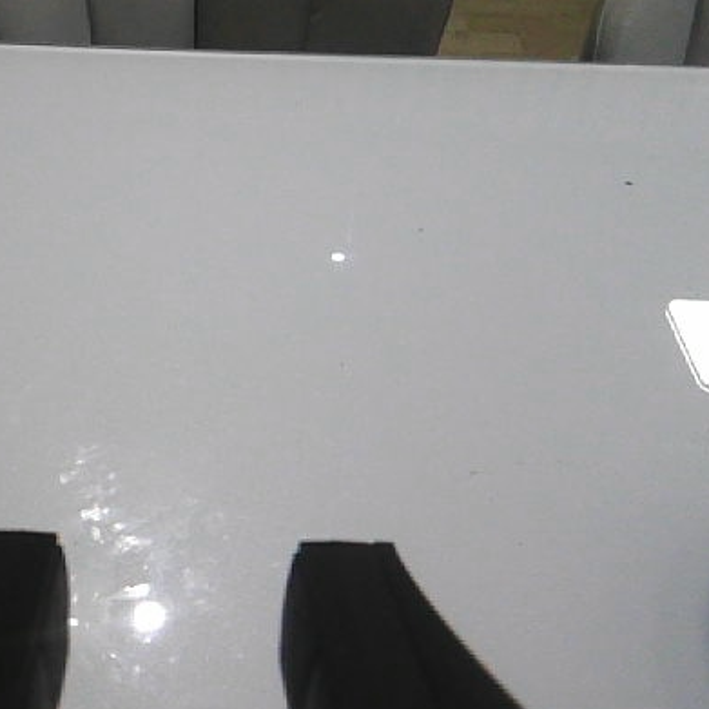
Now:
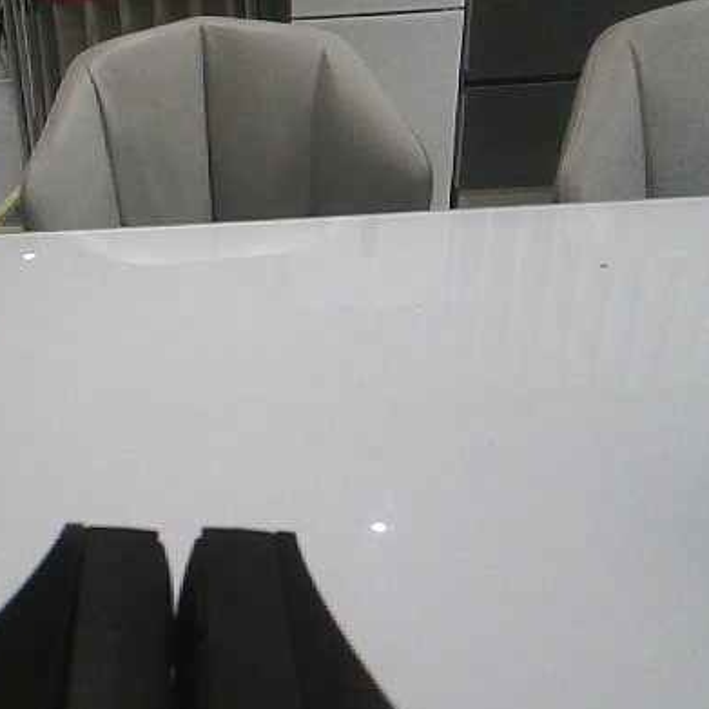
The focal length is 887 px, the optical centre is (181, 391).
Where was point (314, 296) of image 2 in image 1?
[303, 201]
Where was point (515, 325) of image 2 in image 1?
[520, 278]
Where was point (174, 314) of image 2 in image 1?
[143, 216]
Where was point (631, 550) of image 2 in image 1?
[598, 650]
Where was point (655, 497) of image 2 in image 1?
[633, 573]
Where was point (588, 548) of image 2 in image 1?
[555, 643]
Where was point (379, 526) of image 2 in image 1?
hidden
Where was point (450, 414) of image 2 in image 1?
[435, 420]
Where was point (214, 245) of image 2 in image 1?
[195, 96]
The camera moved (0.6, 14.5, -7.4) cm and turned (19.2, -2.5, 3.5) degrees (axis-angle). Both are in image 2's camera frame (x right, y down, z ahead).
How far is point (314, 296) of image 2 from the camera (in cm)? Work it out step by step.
Same point in image 1: (303, 201)
Lens distortion: small
Without the rotation = (303, 201) rotated by (-19.2, 2.5, -3.5) degrees = (338, 493)
Disparity in y = 493 - 296 = 197 px
Pixels from centre = 493 - 391 = 102 px
Depth = (focal length · move down - pixels from centre · move ahead) / disparity = (887 · 14.5 - 102 · (-7.4)) / 197 = (12861.5 - (-754.8)) / 197 = 13616.3 / 197 = 69.1 cm
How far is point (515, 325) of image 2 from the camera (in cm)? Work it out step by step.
Same point in image 1: (520, 278)
Lens distortion: small
Without the rotation = (520, 278) rotated by (-19.2, 2.5, -3.5) degrees = (571, 556)
Disparity in y = 556 - 325 = 231 px
Pixels from centre = 556 - 391 = 165 px
Depth = (focal length · move down - pixels from centre · move ahead) / disparity = (887 · 14.5 - 165 · (-7.4)) / 231 = (12861.5 - (-1221)) / 231 = 14082.5 / 231 = 61.0 cm
